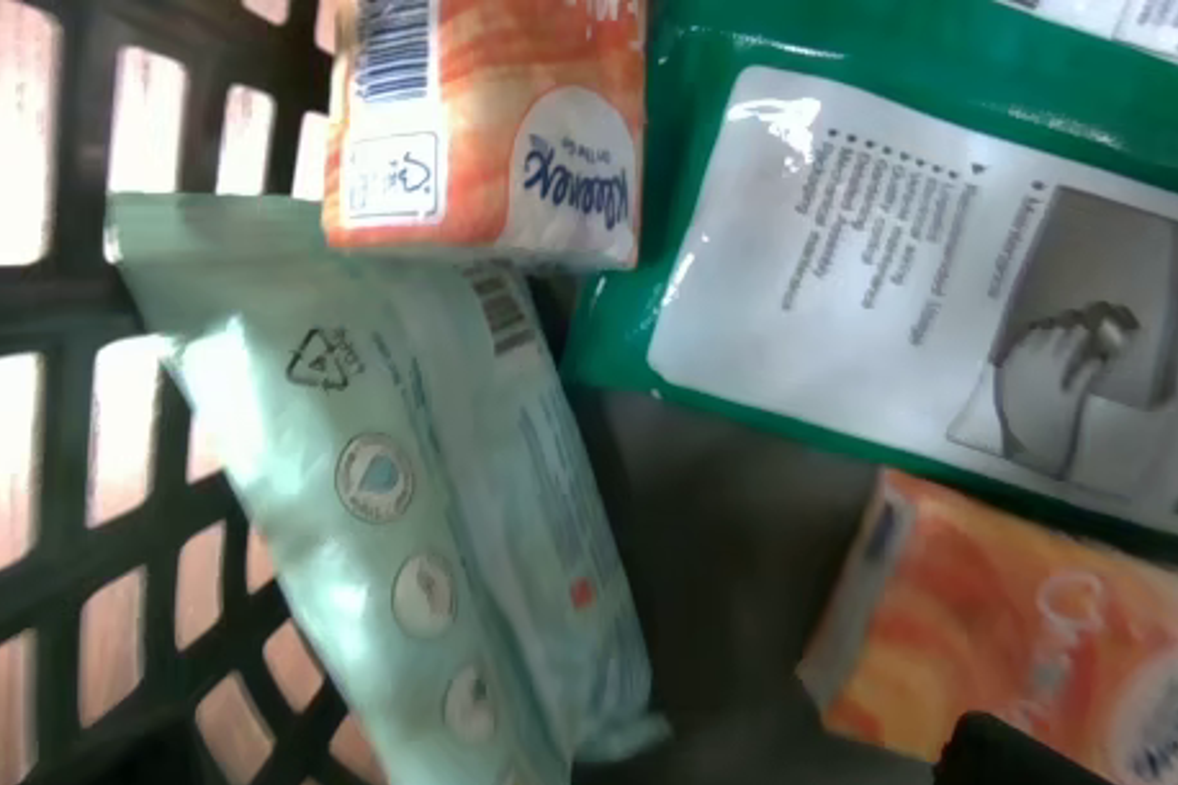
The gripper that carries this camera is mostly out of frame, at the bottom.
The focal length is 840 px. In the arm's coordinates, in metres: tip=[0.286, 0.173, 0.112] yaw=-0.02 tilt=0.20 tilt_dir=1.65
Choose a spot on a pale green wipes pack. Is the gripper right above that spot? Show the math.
Pale green wipes pack: pixel (428, 593)
Spot straight below the gripper: (563, 563)
Offset right in the image ≈ -0.019 m
Offset up in the image ≈ 0.006 m (measured parallel to the ground, though from here the point appears below the landing spot)
Image right, in the arm's axes = (cos(yaw), sin(yaw)) = (cos(-0.02), sin(-0.02)) = (1.000, -0.020)
Image up, in the arm's axes = (-sin(yaw), cos(yaw)) = (0.020, 1.000)
Move = offset right × image right + offset up × image up = -0.019 × (1.000, -0.020) + 0.006 × (0.020, 1.000) = (-0.019, 0.006) m
Goal = tip + move = (0.286, 0.173) + (-0.019, 0.006) = (0.267, 0.179) m
Length of the move = √((-0.019)² + 0.006²) = 0.01992 m
Lined up (within 0.02 m)? 0.01992 < 0.02, so yes
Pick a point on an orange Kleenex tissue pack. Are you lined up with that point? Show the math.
Orange Kleenex tissue pack: pixel (479, 129)
Spot straight below the gripper: (563, 563)
Offset right in the image ≈ -0.011 m
Offset up in the image ≈ 0.072 m
Image right, in the arm's axes = (cos(yaw), sin(yaw)) = (cos(-0.02), sin(-0.02)) = (1.000, -0.020)
Image up, in the arm's axes = (-sin(yaw), cos(yaw)) = (0.020, 1.000)
Move = offset right × image right + offset up × image up = -0.011 × (1.000, -0.020) + 0.072 × (0.020, 1.000) = (-0.010, 0.072) m
Goal = tip + move = (0.286, 0.173) + (-0.010, 0.072) = (0.276, 0.245) m
Length of the move = √((-0.010)² + 0.072²) = 0.073 m
Lined up (within 0.02 m)? 0.073 ≥ 0.02, so no
